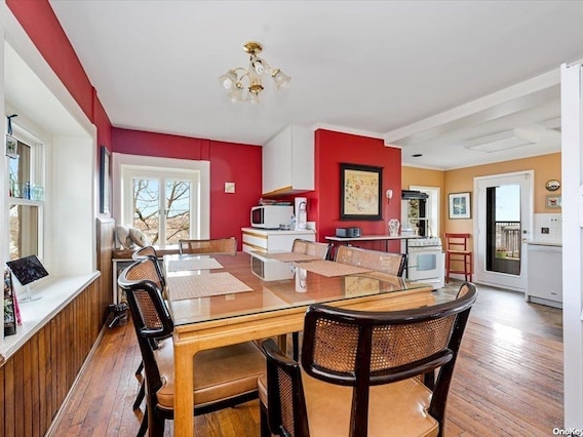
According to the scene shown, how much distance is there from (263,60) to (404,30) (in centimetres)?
97

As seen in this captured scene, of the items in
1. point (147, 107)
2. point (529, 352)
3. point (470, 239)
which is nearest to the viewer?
point (529, 352)

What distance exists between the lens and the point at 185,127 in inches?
146

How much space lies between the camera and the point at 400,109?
10.6 ft

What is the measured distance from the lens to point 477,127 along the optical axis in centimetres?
373

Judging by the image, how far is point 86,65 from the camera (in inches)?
85.6

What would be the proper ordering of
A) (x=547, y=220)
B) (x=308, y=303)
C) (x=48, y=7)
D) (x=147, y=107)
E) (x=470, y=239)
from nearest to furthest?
(x=308, y=303) → (x=48, y=7) → (x=147, y=107) → (x=547, y=220) → (x=470, y=239)

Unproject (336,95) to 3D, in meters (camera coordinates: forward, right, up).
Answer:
(2.84, 0.43, 1.21)

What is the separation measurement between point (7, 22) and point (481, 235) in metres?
6.60

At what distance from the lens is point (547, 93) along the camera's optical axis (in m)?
2.54

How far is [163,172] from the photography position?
13.5 ft

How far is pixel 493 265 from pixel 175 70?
5.97 meters

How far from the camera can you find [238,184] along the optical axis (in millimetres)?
4467

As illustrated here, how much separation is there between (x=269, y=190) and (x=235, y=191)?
0.54 meters

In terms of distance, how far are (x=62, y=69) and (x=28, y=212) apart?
1.01m

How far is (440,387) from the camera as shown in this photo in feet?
2.83

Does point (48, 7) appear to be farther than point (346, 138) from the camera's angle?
No

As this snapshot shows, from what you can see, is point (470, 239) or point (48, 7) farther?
point (470, 239)

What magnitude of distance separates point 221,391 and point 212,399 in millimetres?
38

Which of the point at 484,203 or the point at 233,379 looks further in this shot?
the point at 484,203

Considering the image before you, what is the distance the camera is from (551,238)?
15.5 ft

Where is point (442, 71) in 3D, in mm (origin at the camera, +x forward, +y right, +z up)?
(2389, 1232, 1203)

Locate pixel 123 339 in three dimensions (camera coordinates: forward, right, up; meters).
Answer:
(2.60, -1.55, -1.11)
